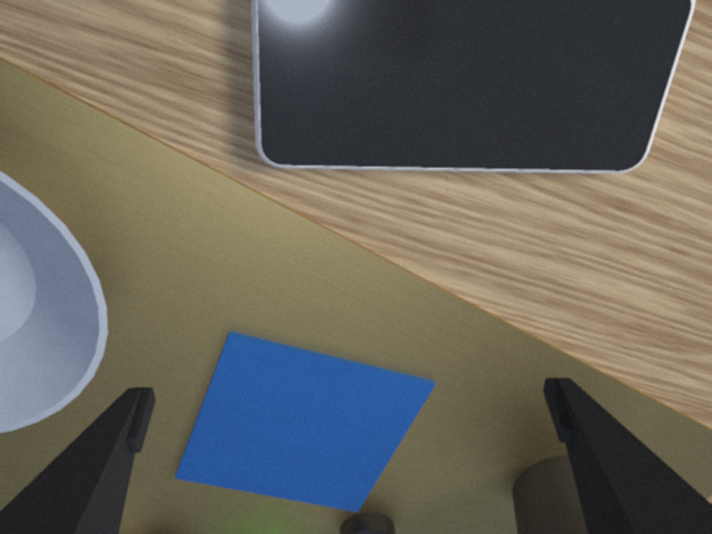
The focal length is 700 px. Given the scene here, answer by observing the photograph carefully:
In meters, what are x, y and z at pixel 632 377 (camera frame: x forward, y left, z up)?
(0.334, -0.132, -0.053)

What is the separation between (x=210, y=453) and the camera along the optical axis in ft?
1.10

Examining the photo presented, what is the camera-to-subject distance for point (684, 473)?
37.6 centimetres

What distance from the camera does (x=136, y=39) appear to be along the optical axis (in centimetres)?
22.8

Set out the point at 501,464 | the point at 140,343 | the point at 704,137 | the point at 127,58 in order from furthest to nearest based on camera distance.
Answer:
the point at 501,464 → the point at 140,343 → the point at 704,137 → the point at 127,58

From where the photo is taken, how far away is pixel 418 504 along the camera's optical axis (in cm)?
37.5

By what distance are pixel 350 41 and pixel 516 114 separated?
6.3cm

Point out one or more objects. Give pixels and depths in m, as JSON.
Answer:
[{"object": "phone", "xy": [463, 82], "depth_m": 0.236}, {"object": "tile", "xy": [298, 423], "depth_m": 0.329}]

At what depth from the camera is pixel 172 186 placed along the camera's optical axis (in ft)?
0.84

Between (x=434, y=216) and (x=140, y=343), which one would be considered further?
(x=140, y=343)

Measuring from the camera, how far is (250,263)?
0.28m

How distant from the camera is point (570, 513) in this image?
328mm

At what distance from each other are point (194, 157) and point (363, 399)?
0.452 ft

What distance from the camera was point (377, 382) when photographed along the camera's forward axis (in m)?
0.32

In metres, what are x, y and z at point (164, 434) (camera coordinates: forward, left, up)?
(0.331, 0.091, -0.079)

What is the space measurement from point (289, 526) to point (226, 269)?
171mm

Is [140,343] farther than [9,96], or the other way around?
[140,343]

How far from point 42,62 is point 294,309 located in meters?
0.13
